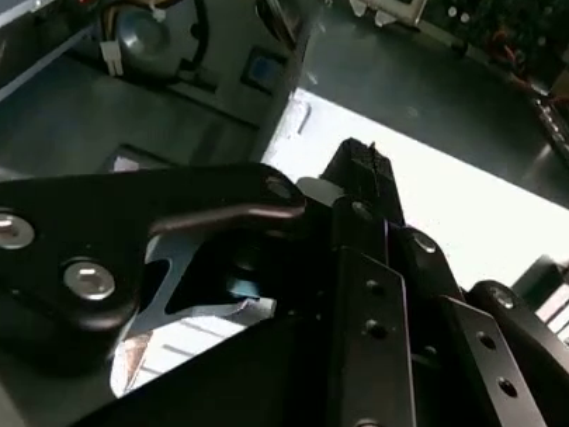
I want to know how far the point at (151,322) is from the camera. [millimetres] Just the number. 105
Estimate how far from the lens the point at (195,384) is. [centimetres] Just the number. 7.0
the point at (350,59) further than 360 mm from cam no
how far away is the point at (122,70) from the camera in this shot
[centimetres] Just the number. 34.0
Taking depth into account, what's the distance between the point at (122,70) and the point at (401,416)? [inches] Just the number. 12.3
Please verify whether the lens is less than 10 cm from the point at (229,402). yes
